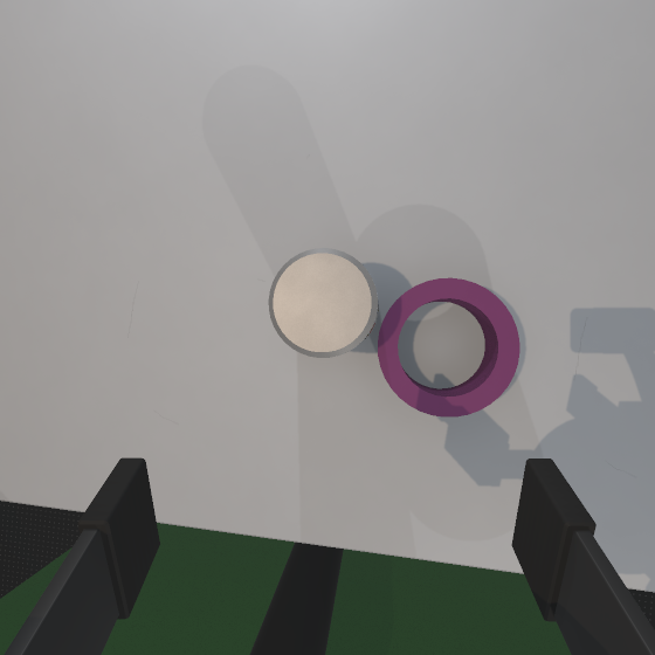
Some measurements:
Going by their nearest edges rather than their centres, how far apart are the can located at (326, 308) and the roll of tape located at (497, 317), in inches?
0.2 in
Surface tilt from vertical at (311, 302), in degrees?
90°
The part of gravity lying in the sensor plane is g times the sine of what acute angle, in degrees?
6°
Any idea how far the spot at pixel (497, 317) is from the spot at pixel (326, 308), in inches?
5.5 in
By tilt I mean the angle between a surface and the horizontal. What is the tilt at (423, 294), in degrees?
0°
